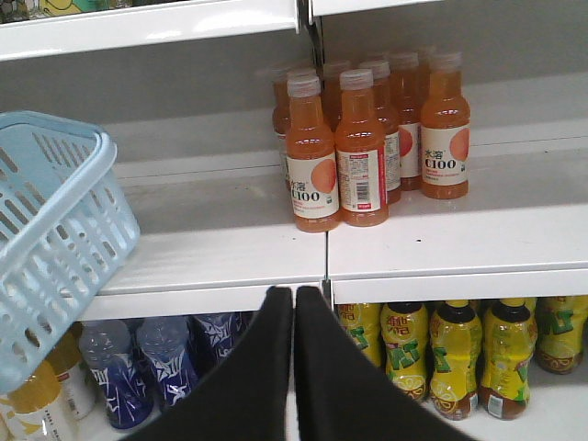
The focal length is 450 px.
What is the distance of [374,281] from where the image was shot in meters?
0.494

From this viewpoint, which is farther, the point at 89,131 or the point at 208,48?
the point at 208,48

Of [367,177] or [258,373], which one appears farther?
[367,177]

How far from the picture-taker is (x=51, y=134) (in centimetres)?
58.1

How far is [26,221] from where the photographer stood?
593 mm

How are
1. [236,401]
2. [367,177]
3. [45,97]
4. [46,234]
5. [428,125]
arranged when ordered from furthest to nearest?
[45,97], [428,125], [367,177], [46,234], [236,401]

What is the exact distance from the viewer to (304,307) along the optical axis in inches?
4.01

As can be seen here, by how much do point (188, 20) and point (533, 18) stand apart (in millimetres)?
544

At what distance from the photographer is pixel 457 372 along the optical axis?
61.7 centimetres

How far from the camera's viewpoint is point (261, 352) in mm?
83

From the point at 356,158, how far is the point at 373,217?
8.5 cm

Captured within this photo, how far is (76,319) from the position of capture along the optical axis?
0.528m

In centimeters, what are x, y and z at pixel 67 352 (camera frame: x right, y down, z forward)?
(-34.2, 22.2, 70.0)

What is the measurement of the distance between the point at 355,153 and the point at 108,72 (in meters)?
0.470

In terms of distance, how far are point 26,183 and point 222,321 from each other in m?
0.347

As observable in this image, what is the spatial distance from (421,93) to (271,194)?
27.5 cm

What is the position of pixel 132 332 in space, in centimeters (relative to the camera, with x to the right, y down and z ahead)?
(-24.0, 18.9, 69.0)

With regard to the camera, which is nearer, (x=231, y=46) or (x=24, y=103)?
(x=231, y=46)

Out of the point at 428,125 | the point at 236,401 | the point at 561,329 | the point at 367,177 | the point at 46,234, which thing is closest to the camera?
the point at 236,401

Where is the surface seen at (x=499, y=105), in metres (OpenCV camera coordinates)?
(0.335, -0.165, 0.735)

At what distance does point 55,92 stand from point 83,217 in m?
0.414

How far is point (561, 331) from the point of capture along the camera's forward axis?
0.666m

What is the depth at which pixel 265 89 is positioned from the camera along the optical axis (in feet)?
2.499
